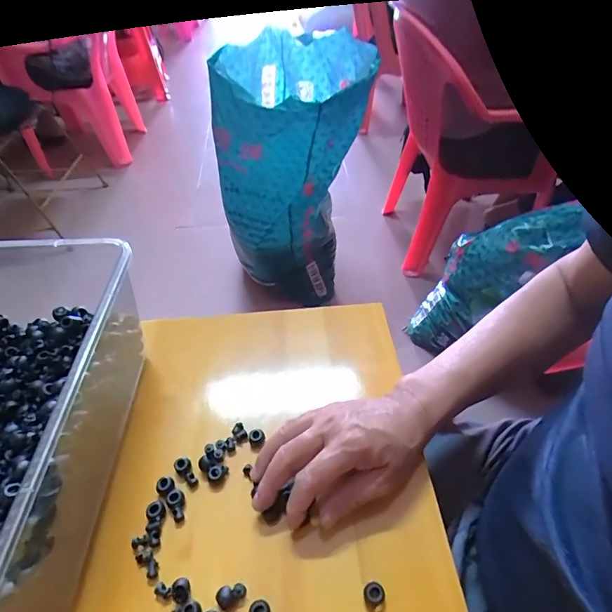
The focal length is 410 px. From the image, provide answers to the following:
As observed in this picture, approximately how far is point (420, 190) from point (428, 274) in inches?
11.86

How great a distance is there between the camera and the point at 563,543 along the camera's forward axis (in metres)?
0.273

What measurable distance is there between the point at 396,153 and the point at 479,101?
1473mm

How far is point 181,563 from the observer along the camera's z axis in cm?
33.2

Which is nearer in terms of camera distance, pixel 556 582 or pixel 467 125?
pixel 556 582

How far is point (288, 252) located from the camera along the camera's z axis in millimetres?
1040

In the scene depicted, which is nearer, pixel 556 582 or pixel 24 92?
pixel 556 582

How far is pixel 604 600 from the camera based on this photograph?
0.808ft

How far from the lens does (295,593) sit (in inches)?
12.65

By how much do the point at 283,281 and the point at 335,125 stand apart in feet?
1.354

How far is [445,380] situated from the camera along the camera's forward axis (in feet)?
1.232

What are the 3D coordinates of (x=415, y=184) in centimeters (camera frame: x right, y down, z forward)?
(38.3, -42.4, 144.5)

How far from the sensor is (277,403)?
22.31 inches

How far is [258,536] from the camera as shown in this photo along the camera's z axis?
0.347 m

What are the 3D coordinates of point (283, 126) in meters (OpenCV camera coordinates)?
(-0.043, -0.345, 0.798)

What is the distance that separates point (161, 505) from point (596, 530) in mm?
322

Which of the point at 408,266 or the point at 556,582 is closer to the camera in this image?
the point at 556,582

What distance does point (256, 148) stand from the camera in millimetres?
833

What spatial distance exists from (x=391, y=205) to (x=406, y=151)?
0.623ft

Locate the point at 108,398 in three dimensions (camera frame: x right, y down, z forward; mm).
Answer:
(-174, 82, 365)

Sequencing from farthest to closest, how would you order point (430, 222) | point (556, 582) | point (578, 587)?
point (430, 222)
point (556, 582)
point (578, 587)

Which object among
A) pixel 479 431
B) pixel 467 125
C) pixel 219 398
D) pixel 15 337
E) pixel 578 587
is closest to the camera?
pixel 578 587
